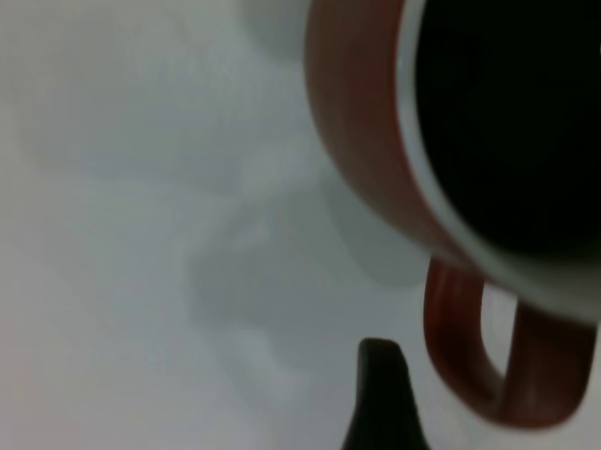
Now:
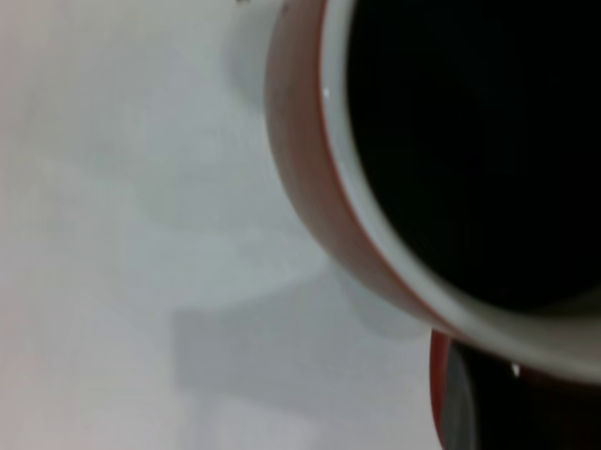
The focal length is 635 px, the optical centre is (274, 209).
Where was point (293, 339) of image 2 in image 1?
out of view
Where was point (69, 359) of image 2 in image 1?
out of view
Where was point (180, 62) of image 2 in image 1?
out of view
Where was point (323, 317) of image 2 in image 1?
out of view
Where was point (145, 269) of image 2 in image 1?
out of view
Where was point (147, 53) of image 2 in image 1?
out of view
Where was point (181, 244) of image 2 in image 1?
out of view
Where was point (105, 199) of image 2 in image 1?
out of view
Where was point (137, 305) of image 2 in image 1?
out of view
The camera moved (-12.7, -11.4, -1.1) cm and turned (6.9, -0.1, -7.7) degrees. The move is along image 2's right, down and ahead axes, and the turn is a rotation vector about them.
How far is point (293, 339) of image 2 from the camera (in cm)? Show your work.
Match in image 1: out of view, so can't triangulate
Depth ≈ 18.0 cm
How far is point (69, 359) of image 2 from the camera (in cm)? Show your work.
Match in image 1: out of view, so can't triangulate
Depth ≈ 17.9 cm
